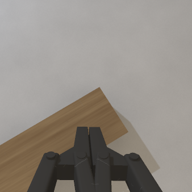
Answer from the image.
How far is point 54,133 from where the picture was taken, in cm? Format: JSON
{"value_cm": 15}

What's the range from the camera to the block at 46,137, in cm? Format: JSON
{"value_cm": 15}

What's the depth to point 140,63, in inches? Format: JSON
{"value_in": 7}

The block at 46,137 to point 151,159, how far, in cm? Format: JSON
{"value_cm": 8}

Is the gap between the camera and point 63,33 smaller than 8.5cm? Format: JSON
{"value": false}

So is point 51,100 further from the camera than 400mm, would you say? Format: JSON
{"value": false}

